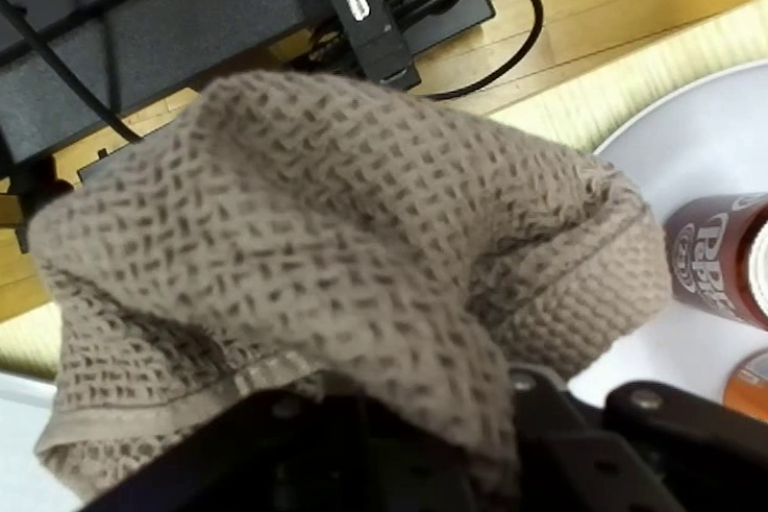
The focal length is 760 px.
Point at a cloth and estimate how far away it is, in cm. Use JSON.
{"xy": [311, 237], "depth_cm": 12.6}
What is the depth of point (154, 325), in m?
0.145
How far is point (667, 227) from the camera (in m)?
0.366
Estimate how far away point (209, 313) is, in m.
0.130
